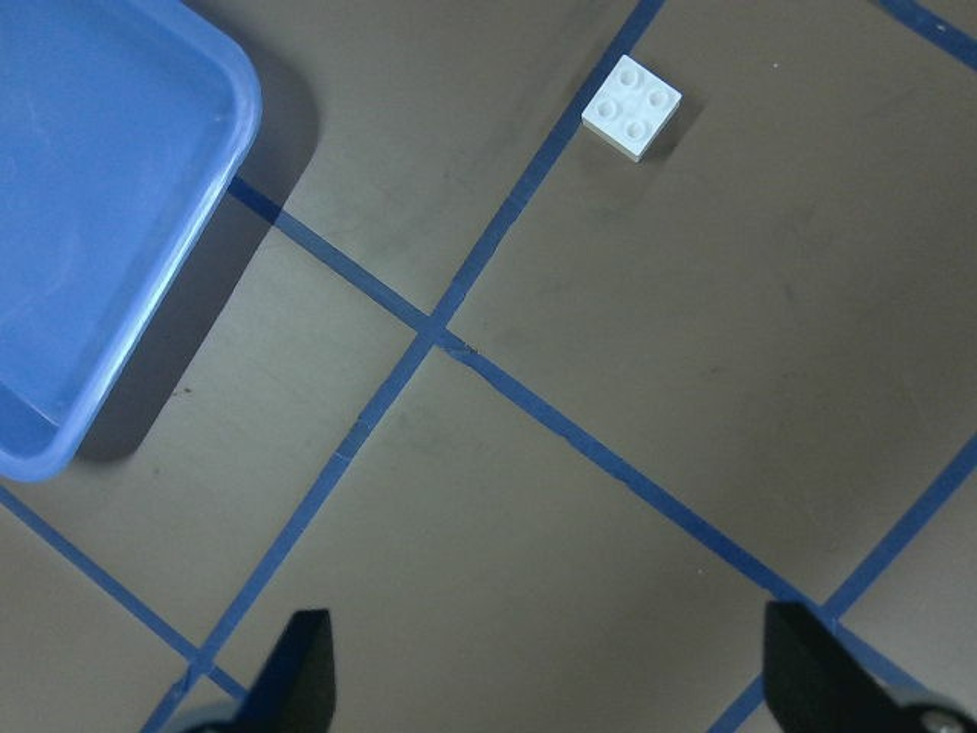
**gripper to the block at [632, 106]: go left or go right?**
Right.

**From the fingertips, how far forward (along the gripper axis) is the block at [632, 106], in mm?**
About 172 mm.

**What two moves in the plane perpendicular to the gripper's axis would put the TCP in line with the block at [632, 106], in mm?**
50 mm right, 155 mm up.

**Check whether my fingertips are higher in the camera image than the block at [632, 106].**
No.

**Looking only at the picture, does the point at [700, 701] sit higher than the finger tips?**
No.

